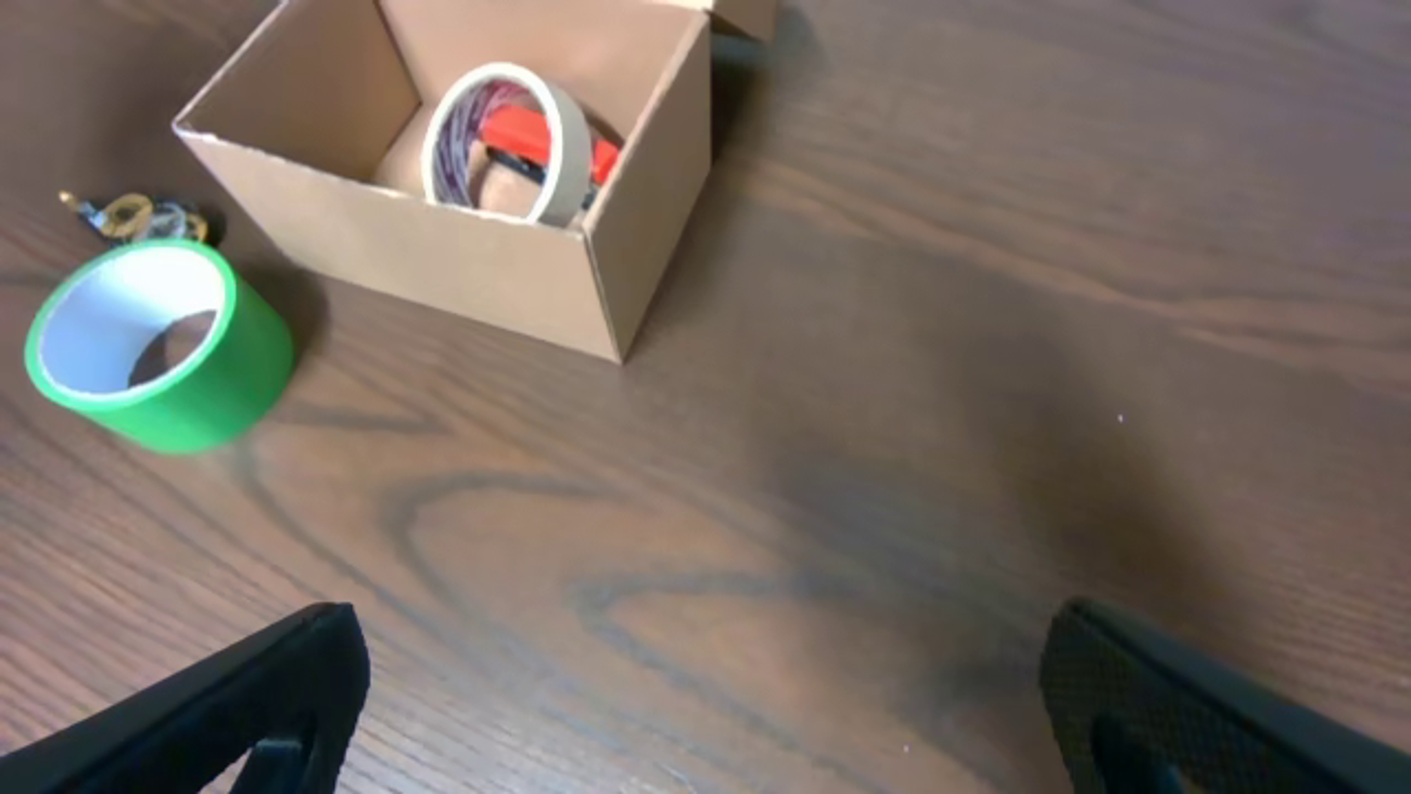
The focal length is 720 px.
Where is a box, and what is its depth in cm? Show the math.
Position in the image: (300, 124)
Edge pixels: (243, 46), (701, 183)
Apparent span = √((701 − 243)² + (183 − 46)²) = 478 px
Actual span ≈ 21.7 cm
Distance = focal length × actual span ÷ apparent span = 720 × 21.7 ÷ 478 = 32.7 cm
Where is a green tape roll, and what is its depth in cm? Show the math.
Position in the image: (155, 283)
Edge pixels: (119, 434), (211, 250)
Apparent span = √((211 − 119)² + (434 − 250)²) = 206 px
Actual span ≈ 9.0 cm
Distance = focal length × actual span ÷ apparent span = 720 × 9.0 ÷ 206 = 31.5 cm
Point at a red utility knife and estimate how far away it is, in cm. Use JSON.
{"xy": [516, 129], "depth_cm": 37.9}
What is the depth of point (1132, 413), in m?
0.330
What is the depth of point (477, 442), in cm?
33.5
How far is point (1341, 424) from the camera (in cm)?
32.4
